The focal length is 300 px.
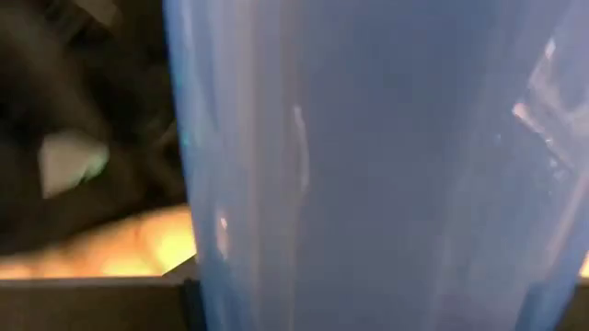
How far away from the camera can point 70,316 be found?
36 millimetres

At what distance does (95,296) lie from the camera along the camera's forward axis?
0.117ft

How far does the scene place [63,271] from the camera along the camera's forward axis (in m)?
0.31

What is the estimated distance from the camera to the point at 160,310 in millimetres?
36

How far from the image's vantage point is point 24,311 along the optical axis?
3.6cm
